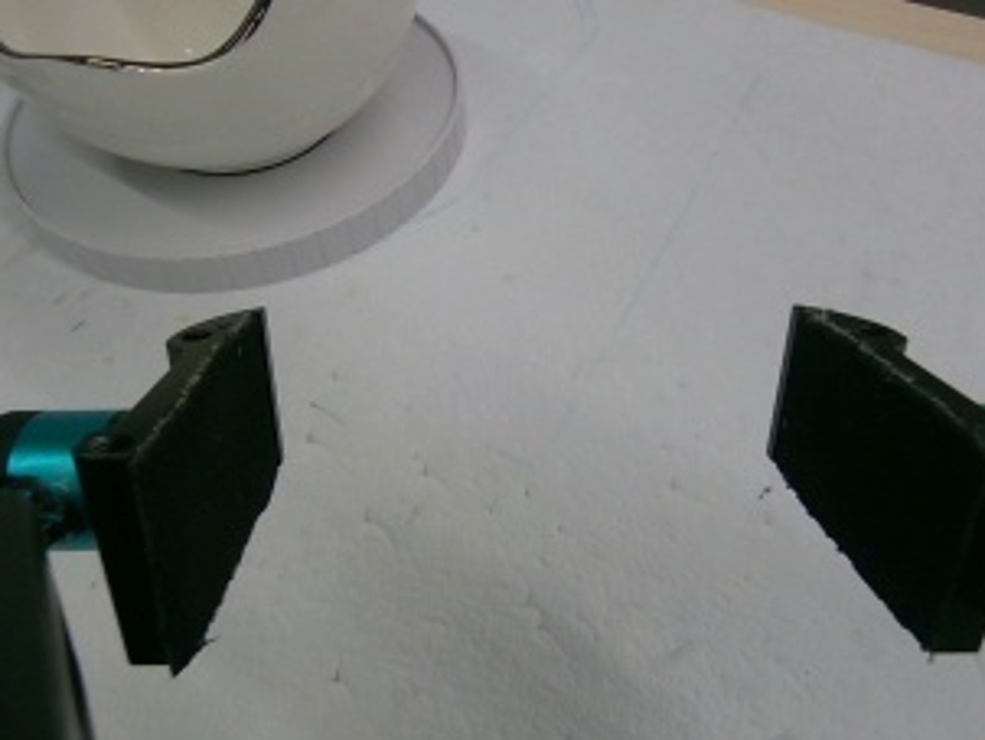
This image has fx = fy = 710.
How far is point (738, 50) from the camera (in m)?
0.294
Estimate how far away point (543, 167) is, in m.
0.256
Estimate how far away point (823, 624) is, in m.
0.162
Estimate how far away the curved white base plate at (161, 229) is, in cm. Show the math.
Physical size ~ 14.7 cm
Edge pixels: (33, 219), (460, 124)
Size in pixels = sqrt((460 - 33)**2 + (219 - 124)**2) = 437 px
Depth = focal length * physical size / size in pixels = 710 * 14.7 / 437 = 23.9 cm
